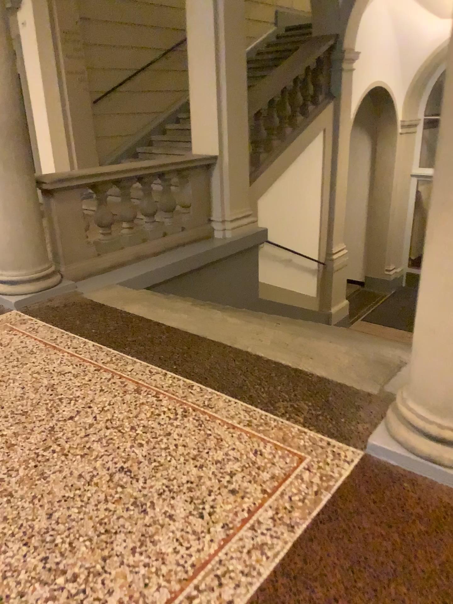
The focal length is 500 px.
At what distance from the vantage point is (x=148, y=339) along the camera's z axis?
3.20 m

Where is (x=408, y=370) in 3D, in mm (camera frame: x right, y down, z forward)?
(745, 306, 2037)

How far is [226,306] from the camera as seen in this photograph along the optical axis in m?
4.31

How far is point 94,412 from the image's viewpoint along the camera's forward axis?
2.45m

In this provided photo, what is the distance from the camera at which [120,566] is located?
1632mm

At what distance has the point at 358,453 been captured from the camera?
6.93 ft

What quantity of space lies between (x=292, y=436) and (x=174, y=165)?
10.8ft

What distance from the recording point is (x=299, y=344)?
307 centimetres

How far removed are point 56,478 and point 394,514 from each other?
131cm

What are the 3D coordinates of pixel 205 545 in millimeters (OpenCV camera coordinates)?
(-69, 848, 1697)

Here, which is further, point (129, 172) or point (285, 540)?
point (129, 172)

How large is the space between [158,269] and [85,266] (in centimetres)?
69

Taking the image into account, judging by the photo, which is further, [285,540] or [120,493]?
[120,493]

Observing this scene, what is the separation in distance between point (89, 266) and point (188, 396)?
87.3 inches

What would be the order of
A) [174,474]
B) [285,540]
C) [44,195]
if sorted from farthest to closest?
[44,195], [174,474], [285,540]

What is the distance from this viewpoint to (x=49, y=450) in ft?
7.19

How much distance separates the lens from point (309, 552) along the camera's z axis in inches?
65.2

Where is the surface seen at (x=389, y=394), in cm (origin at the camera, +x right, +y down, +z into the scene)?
(82, 50, 251)

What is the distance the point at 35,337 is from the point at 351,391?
80.1 inches

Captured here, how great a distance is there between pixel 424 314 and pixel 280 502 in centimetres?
90

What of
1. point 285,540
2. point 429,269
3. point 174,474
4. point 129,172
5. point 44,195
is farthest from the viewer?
point 129,172

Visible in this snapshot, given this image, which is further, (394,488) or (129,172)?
(129,172)

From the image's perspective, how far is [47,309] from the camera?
3.72m
